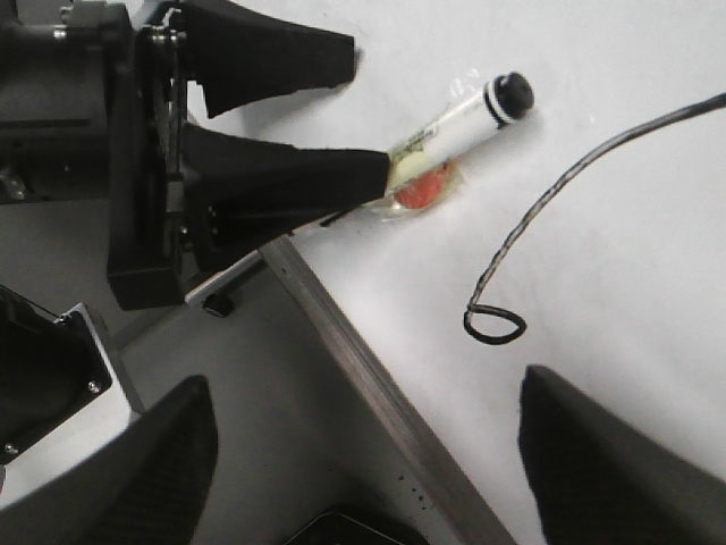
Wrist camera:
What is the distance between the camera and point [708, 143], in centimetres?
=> Roughly 15.8 centimetres.
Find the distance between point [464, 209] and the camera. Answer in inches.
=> About 8.6 inches from the camera.
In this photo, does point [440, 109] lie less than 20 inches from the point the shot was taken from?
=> Yep
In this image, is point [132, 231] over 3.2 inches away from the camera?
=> Yep
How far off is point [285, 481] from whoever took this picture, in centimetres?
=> Looks like 120.7 centimetres.
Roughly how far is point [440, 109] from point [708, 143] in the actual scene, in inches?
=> approx 3.8 inches
